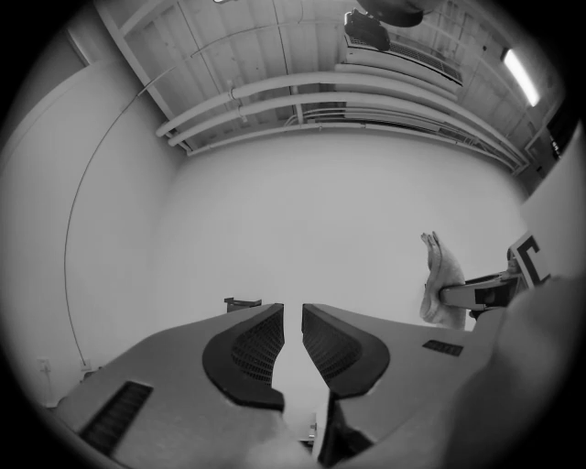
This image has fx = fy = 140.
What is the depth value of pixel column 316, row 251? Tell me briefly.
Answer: 80.4 cm, roughly.
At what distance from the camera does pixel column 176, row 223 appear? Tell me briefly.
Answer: The depth is 103.6 cm.
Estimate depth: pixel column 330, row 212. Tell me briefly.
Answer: Maybe 88.2 cm.
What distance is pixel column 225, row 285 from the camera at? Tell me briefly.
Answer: 79.8 cm.
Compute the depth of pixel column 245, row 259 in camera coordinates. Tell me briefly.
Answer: The depth is 84.2 cm.
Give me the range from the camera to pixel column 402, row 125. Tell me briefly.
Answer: The camera is 107.7 cm from pixel column 402, row 125.
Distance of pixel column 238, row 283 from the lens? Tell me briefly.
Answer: The depth is 79.5 cm.
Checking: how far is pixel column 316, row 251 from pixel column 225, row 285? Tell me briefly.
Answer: Looks like 61.4 cm.
